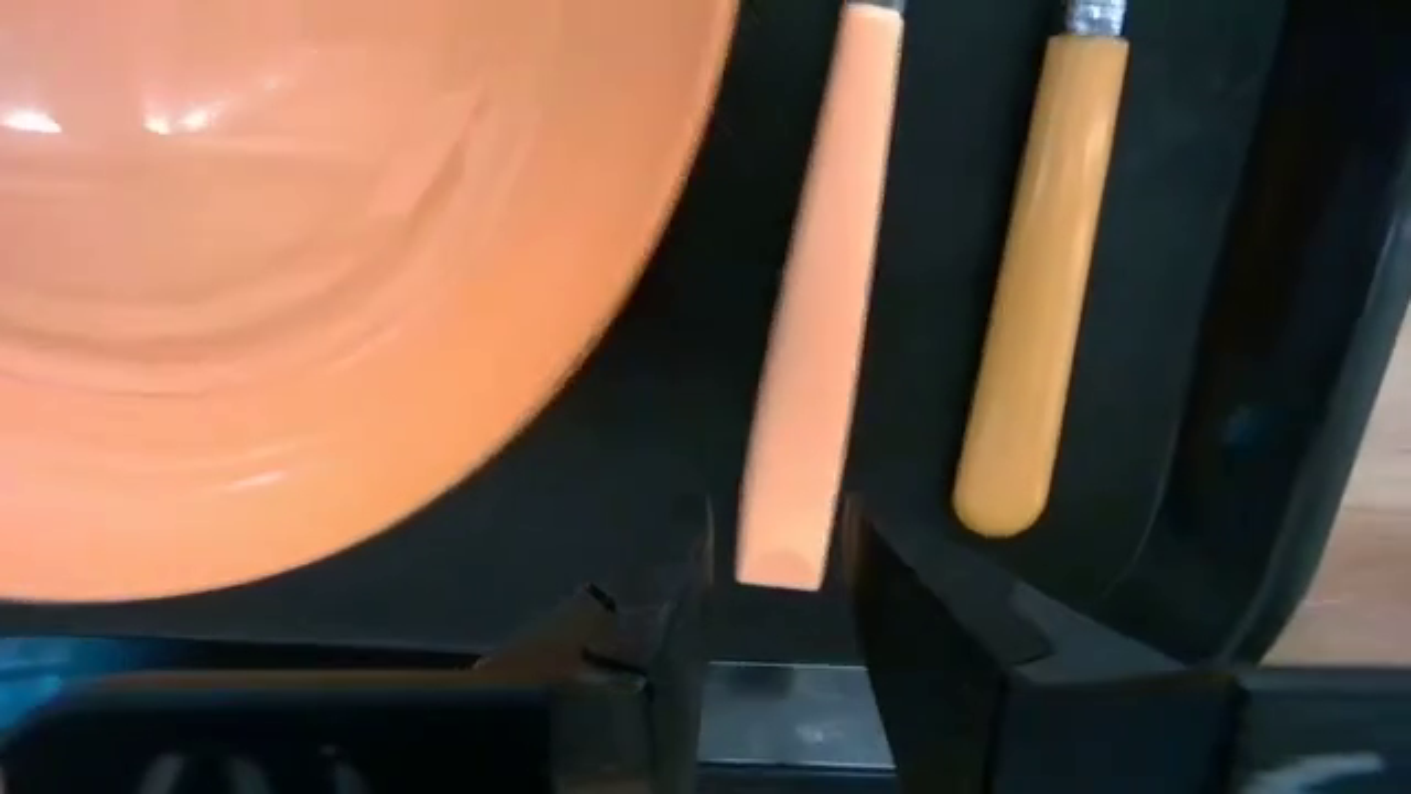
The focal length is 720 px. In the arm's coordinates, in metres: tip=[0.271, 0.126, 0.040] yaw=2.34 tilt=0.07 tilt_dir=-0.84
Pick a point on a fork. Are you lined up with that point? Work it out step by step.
Fork: at (814, 287)
Spot straight below the gripper: (787, 474)
Error right in the image ≈ 0.004 m
Error up in the image ≈ 0.030 m
Image right, in the arm's axes = (cos(yaw), sin(yaw)) = (cos(2.34), sin(2.34)) = (-0.696, 0.718)
Image up, in the arm's axes = (-sin(yaw), cos(yaw)) = (-0.718, -0.696)
Move = error right * image right + error up * image up = 0.004 * (-0.696, 0.718) + 0.030 * (-0.718, -0.696) = (-0.024, -0.018) m
New position = tip + move = (0.271, 0.126) + (-0.024, -0.018) = (0.247, 0.108) m
Length of the move = sqrt((-0.024)^2 + (-0.018)^2) = 0.030 m
Lined up (within 0.02 m)? 0.030 >= 0.02, so no
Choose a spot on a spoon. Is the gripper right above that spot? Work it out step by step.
Spoon: at (1039, 287)
Spot straight below the gripper: (787, 474)
Error right in the image ≈ 0.048 m
Error up in the image ≈ 0.028 m
Image right, in the arm's axes = (cos(yaw), sin(yaw)) = (cos(2.34), sin(2.34)) = (-0.696, 0.718)
Image up, in the arm's axes = (-sin(yaw), cos(yaw)) = (-0.718, -0.696)
Move = error right * image right + error up * image up = 0.048 * (-0.696, 0.718) + 0.028 * (-0.718, -0.696) = (-0.054, 0.015) m
New position = tip + move = (0.271, 0.126) + (-0.054, 0.015) = (0.217, 0.141) m
Length of the move = sqrt((-0.054)^2 + 0.015^2) = 0.056 m
Lined up (within 0.02 m)? 0.056 >= 0.02, so no
